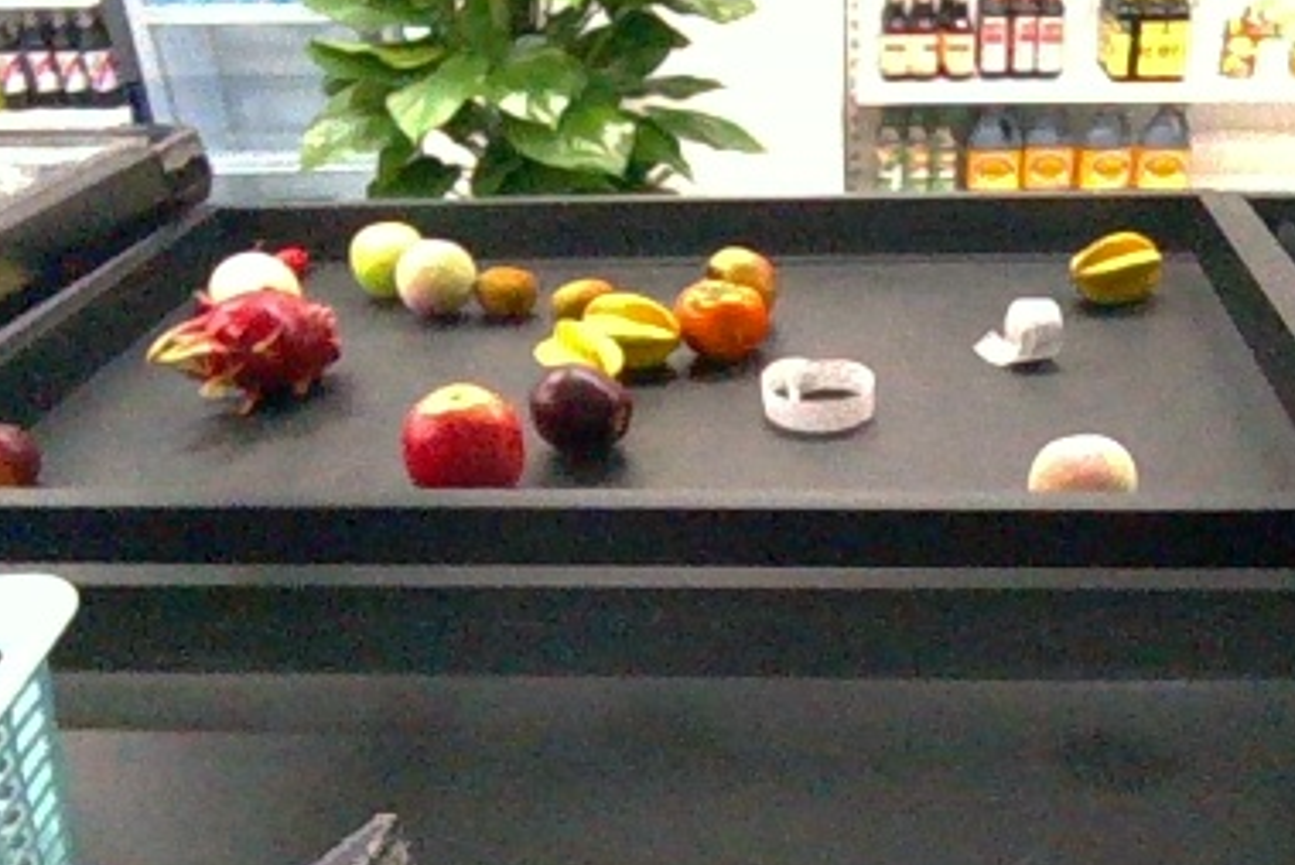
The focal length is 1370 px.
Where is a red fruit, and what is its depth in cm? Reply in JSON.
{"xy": [251, 347], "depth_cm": 125.6}
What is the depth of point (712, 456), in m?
1.132
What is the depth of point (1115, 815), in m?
0.753
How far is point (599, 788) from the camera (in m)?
0.782
